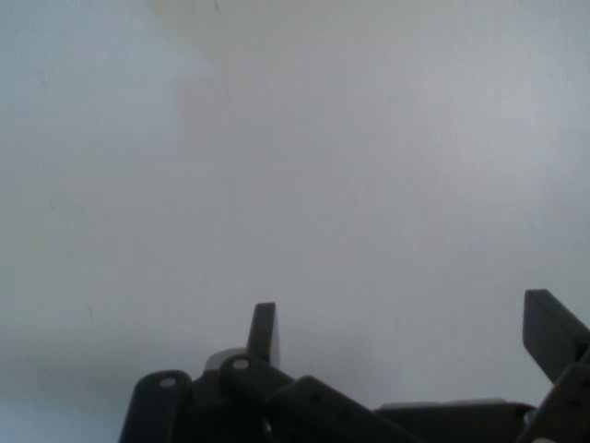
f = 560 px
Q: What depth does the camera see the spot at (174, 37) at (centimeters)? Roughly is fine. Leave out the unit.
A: 32
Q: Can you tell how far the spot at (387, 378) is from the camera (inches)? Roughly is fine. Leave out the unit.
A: 12
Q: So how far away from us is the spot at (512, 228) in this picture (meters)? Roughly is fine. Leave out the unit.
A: 0.32
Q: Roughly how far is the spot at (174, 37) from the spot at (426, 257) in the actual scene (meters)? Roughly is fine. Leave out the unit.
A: 0.19
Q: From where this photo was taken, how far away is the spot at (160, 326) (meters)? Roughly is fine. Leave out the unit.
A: 0.32
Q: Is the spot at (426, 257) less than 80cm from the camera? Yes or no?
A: Yes
